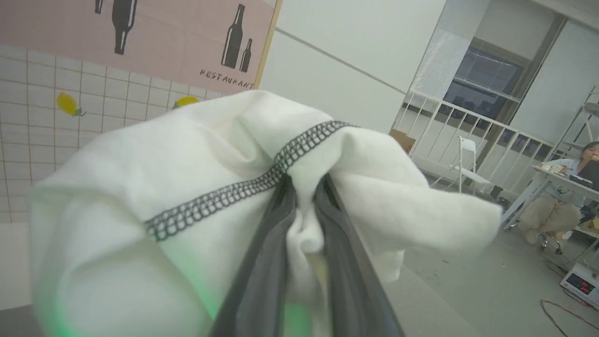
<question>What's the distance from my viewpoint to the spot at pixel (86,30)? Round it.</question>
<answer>Estimated at 50 cm.</answer>
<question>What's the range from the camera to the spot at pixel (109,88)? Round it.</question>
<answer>Somewhere near 57 cm.</answer>
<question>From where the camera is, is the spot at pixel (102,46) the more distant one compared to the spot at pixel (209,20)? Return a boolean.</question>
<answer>false</answer>
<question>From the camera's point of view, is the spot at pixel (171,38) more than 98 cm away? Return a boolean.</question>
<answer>false</answer>
